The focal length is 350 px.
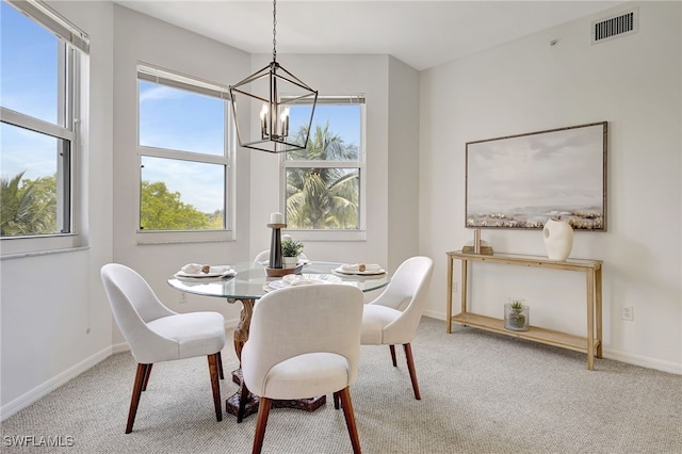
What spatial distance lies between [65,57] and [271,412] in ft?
9.17

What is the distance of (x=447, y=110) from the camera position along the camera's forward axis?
385cm

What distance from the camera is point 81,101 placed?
258 centimetres

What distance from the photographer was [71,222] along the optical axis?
253 cm

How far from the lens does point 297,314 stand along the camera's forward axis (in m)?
1.34

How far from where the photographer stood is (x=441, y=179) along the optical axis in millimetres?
3896

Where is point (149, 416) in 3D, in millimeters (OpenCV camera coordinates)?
(-1044, 1032, 1911)

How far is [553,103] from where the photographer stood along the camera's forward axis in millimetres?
3098

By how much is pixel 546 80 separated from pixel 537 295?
1.94 meters

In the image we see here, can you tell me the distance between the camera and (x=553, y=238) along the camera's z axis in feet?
9.20

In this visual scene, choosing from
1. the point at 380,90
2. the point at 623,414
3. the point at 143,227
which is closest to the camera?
the point at 623,414

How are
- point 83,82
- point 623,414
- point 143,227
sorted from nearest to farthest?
point 623,414 → point 83,82 → point 143,227

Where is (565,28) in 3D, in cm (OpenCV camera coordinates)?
(194, -172, 303)

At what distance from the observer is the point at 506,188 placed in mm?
3373

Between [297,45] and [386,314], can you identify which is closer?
[386,314]

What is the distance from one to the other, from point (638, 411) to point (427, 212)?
2450 millimetres

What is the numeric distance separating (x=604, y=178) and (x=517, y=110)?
99 cm

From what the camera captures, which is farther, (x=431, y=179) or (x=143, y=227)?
(x=431, y=179)

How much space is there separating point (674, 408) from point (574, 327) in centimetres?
95

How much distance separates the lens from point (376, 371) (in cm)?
250

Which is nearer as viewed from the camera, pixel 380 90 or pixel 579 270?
pixel 579 270

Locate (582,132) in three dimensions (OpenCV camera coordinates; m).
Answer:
(2.01, -0.79, 2.92)

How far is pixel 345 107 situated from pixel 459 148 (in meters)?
1.30
